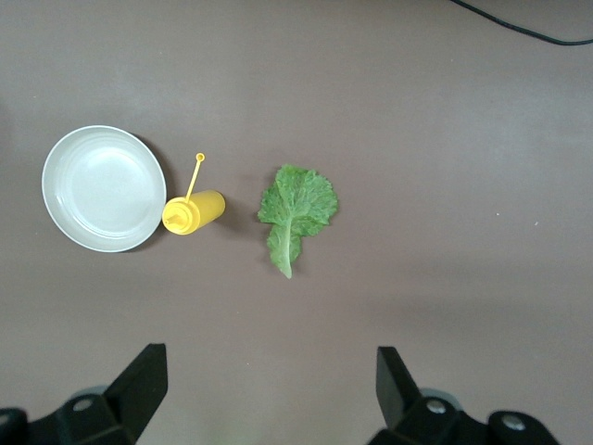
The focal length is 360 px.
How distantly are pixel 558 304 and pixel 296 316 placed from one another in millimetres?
440

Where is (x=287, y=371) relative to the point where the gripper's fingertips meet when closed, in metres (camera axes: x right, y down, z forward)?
(-0.009, 0.200, 0.467)

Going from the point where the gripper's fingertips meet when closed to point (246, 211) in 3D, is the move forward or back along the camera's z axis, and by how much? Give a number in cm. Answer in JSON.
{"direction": "forward", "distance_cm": 42.2}

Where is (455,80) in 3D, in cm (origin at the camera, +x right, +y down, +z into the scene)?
(23.8, -21.9, 54.2)

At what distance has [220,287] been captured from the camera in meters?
0.61

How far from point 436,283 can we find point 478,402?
0.24m

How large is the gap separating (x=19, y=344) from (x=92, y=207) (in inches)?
11.64

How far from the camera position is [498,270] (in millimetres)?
590

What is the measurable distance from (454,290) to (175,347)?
1.608ft

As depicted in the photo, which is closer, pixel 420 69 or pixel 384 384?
pixel 384 384

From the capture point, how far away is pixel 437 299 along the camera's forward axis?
1.971ft

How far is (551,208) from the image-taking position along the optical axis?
0.57 metres

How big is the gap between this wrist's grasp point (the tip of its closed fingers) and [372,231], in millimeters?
444

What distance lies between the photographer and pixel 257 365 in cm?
63.0

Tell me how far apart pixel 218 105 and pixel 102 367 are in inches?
19.89

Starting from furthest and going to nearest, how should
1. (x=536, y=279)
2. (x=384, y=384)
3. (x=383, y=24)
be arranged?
(x=536, y=279)
(x=383, y=24)
(x=384, y=384)

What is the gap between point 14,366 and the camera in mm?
643

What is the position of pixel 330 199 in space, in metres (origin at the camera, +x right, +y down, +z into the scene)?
(0.049, -0.038, 0.567)

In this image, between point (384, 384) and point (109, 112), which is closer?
point (384, 384)

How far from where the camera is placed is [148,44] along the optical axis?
545mm

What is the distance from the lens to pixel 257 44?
542 millimetres

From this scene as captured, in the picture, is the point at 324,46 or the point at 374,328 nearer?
the point at 324,46

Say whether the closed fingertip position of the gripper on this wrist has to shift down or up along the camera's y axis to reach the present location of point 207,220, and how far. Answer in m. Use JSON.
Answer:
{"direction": "up", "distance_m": 0.065}

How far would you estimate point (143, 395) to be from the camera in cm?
12.7

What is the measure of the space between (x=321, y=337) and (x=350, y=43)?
0.48m

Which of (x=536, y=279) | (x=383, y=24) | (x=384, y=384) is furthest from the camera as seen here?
(x=536, y=279)

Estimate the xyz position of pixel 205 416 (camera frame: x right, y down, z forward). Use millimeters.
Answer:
(-171, 352, 651)
